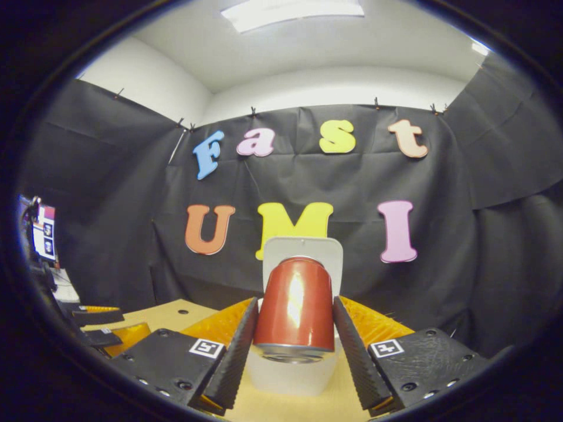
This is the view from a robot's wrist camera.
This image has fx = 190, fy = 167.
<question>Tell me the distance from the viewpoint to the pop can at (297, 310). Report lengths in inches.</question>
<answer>It's roughly 4.1 inches from the lens.</answer>
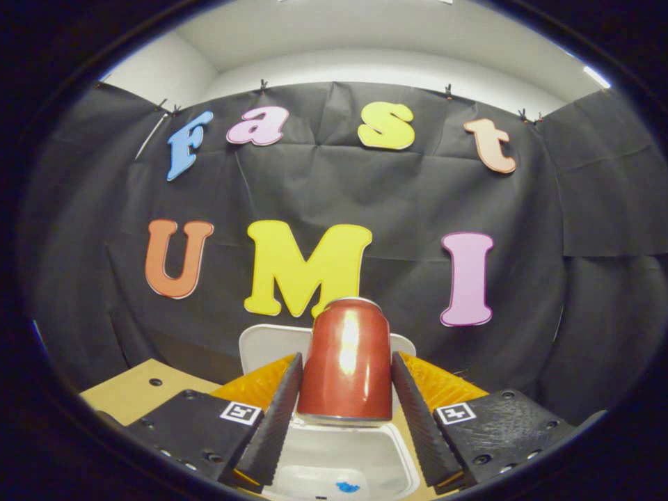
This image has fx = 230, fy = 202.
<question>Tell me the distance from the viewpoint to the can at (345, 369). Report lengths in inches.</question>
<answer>It's roughly 4.1 inches from the lens.</answer>
